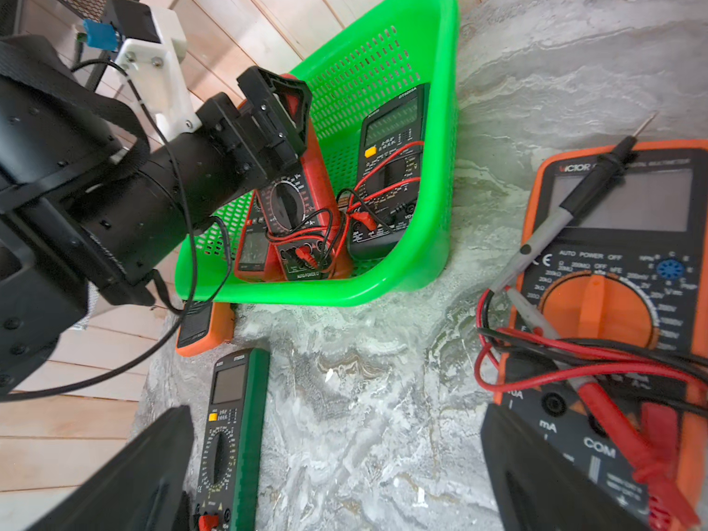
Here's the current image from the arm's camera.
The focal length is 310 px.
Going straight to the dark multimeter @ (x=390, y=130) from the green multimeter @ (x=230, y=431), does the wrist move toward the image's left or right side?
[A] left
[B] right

B

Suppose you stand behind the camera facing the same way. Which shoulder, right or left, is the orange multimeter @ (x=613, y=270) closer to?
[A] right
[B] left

A

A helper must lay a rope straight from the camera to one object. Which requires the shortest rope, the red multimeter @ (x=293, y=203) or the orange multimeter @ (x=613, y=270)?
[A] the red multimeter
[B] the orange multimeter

B

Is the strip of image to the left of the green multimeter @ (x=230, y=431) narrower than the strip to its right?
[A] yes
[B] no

A

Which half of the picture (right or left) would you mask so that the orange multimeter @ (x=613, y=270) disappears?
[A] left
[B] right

B

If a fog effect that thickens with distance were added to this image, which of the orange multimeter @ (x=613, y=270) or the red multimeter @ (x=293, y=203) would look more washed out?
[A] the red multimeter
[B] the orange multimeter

A

